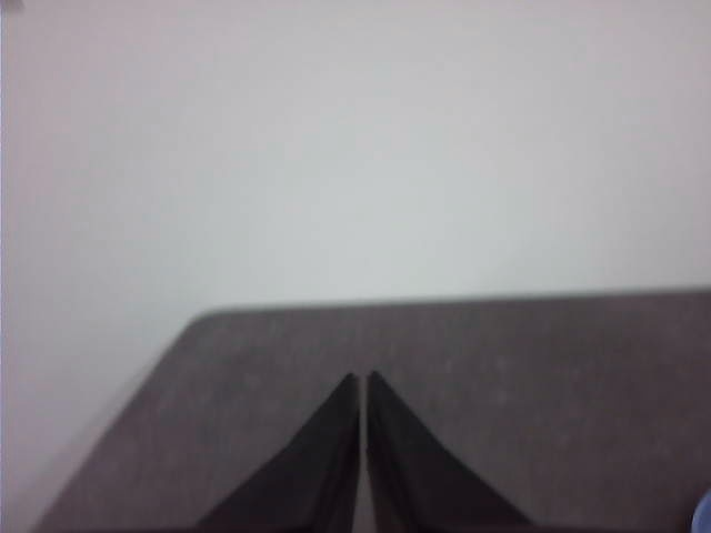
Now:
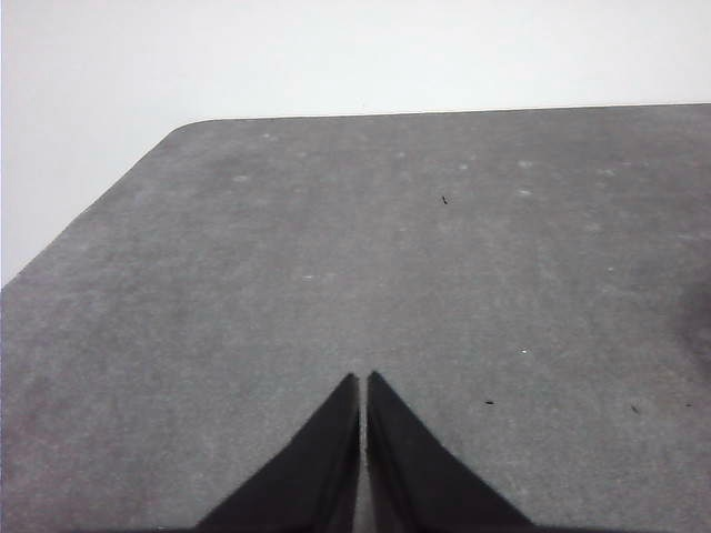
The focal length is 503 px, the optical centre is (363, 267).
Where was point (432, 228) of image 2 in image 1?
hidden
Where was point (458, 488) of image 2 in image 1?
on the gripper
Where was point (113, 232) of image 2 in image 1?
[134, 456]
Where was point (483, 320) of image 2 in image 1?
out of view
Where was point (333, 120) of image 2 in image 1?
[330, 313]
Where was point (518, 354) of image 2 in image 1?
out of view
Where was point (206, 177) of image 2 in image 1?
[216, 385]
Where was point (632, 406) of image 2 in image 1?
out of view
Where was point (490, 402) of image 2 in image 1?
out of view
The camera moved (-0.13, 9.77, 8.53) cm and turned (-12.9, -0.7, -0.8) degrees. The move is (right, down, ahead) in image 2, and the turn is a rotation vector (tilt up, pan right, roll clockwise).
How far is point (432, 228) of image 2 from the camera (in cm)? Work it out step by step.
Same point in image 1: hidden, so can't triangulate
Depth ~ 42.9 cm
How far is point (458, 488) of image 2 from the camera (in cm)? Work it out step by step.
Same point in image 1: it moves with the camera, so can't triangulate
Depth ~ 7.5 cm
